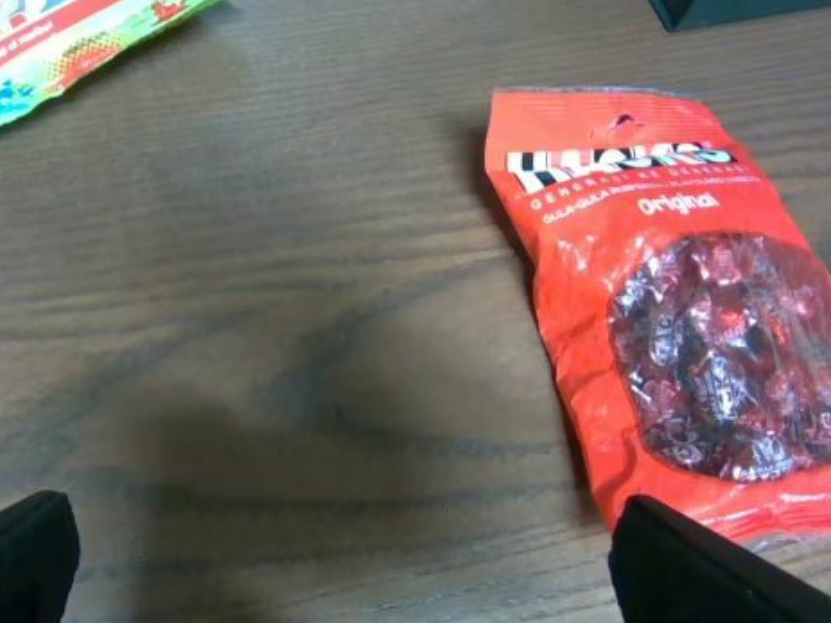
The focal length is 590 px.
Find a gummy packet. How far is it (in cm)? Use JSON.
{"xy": [733, 410], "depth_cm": 17.2}
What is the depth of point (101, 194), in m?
0.230
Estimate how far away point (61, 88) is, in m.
0.237
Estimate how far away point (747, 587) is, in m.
0.064
